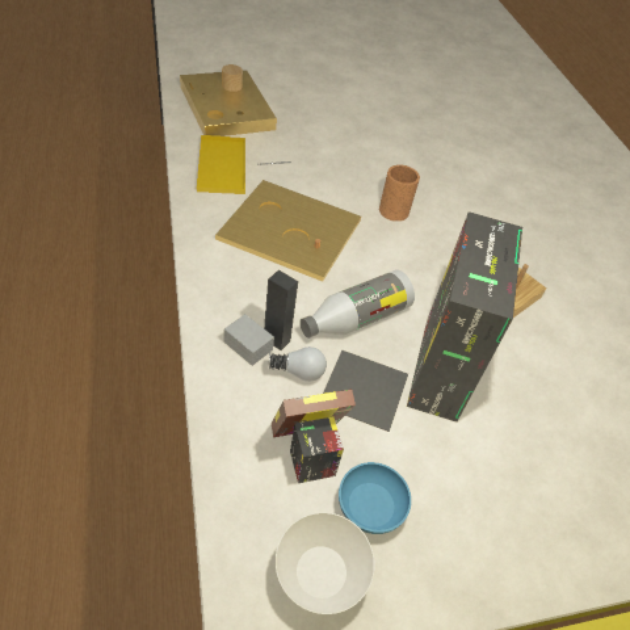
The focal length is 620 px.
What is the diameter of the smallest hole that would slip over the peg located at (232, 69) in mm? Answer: 41
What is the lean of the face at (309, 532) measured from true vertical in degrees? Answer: 36
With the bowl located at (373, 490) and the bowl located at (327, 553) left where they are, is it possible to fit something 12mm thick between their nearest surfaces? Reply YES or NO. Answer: NO
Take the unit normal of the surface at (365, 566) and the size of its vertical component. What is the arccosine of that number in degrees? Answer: 57
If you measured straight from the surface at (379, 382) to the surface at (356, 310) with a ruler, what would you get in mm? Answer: 107
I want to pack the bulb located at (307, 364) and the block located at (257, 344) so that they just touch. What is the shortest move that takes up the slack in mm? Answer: 12
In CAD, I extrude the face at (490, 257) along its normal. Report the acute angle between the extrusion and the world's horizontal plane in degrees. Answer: 90
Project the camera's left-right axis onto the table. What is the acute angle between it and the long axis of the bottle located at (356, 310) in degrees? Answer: 32
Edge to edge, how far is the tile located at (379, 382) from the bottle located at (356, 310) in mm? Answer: 21
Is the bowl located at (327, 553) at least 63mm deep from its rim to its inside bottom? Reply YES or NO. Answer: NO
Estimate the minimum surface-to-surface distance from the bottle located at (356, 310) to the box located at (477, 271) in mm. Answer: 28
